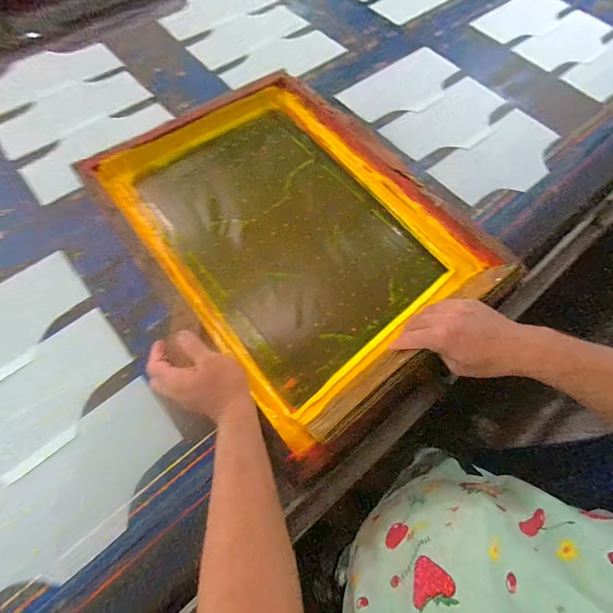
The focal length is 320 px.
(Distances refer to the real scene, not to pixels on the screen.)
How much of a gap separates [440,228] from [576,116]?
1.850ft

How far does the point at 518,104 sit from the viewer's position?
841 mm

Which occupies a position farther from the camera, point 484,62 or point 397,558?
point 484,62

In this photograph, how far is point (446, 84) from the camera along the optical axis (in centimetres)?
80.7

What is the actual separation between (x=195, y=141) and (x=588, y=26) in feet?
3.89

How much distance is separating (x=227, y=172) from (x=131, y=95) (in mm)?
367

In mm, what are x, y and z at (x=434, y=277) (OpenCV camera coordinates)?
(233, -53, 583)

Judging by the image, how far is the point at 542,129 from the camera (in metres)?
0.74

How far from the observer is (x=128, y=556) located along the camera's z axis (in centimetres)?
42.5

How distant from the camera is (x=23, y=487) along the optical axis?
0.44 m

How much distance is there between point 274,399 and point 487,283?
1.196 ft

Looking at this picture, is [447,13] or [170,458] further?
[447,13]

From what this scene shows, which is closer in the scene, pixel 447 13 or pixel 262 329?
pixel 262 329

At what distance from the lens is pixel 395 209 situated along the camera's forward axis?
638mm

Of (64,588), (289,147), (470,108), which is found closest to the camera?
(64,588)

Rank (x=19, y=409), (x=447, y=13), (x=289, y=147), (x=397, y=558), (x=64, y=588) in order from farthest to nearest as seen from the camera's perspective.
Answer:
(x=447, y=13)
(x=289, y=147)
(x=19, y=409)
(x=64, y=588)
(x=397, y=558)

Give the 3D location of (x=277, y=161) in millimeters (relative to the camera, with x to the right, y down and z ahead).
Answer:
(-63, -312, 690)

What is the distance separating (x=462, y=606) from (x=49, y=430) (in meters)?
0.56

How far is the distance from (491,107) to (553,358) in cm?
71.2

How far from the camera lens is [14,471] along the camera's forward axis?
0.45 meters

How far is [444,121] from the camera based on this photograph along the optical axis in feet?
2.67

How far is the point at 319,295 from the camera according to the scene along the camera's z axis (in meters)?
0.57

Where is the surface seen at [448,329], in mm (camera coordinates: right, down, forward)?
(174, 28, 394)
